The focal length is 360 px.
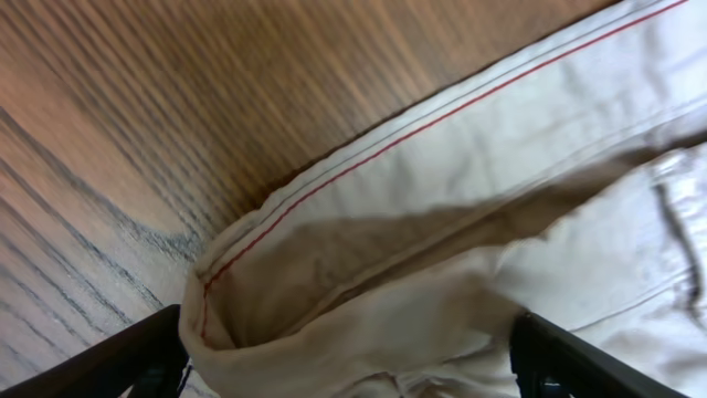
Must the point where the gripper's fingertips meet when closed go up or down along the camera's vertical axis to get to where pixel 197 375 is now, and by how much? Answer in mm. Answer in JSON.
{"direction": "down", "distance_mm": 21}

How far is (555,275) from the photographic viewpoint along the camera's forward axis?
10.1 cm

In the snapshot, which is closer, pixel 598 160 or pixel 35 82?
pixel 35 82

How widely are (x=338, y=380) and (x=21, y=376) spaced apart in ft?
0.310

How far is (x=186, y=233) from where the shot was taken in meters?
0.105

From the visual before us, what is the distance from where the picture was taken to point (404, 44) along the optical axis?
104mm

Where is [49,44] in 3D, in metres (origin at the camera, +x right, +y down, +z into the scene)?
(-0.080, -0.040, 0.092)

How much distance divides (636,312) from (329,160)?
0.103 metres

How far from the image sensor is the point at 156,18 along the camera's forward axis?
0.095m

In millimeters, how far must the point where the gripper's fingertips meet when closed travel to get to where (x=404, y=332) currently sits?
14

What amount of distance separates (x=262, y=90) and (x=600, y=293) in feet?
0.374

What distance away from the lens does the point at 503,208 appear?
11.3cm

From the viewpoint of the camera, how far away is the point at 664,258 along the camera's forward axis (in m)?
0.106

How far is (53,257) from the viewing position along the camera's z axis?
101 millimetres

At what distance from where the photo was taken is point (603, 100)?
114mm

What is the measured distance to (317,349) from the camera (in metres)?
0.092

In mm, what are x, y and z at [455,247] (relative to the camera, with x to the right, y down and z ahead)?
(31, 15, 112)

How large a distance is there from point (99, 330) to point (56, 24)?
8.5 centimetres

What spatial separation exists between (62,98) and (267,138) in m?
0.055

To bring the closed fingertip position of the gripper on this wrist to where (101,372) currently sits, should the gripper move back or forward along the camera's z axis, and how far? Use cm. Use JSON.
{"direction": "back", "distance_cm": 3.3}

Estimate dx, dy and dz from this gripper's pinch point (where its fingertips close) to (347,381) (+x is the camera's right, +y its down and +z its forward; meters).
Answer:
(-0.001, 0.016, 0.003)

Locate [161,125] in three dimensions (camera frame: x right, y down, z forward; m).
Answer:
(-0.054, -0.021, 0.099)

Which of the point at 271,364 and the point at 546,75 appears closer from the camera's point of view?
the point at 271,364
